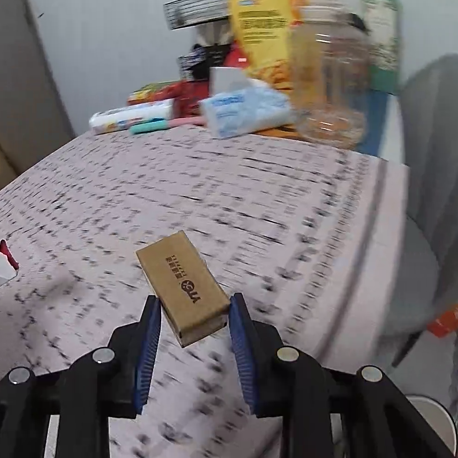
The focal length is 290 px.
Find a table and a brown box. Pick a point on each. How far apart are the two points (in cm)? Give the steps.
Table: pixel (193, 188), depth ~ 35.8 cm
Brown box: pixel (182, 287), depth ~ 12.6 cm
Offset across the image ~ 7.7 cm
Depth offset = 35.8 - 12.6 = 23.2 cm
Distance = sqrt(offset across the image**2 + depth offset**2) = sqrt(7.7**2 + 23.2**2) = 24.4 cm
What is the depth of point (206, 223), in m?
0.301
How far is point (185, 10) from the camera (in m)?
0.666
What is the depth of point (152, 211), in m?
0.338
